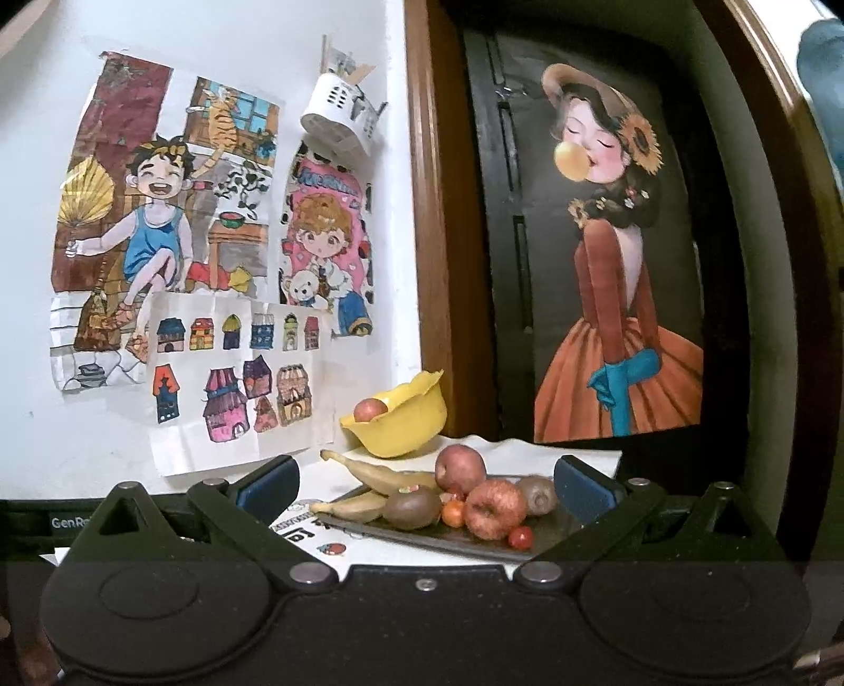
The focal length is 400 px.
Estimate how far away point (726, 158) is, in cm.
117.1
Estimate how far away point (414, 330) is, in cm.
92.1
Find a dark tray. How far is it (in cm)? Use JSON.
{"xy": [558, 525], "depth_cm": 38.3}
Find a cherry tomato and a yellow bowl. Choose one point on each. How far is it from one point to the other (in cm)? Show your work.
Cherry tomato: at (520, 539), depth ≈ 34.6 cm
Yellow bowl: at (414, 418), depth ≈ 67.6 cm
Gap across the image ≈ 13.3 cm
Depth gap = 67.6 - 34.6 = 33.0 cm
Total distance = √(gap across the image² + depth gap²) = √(13.3² + 33.0²) = 35.6 cm
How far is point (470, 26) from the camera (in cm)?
101.5
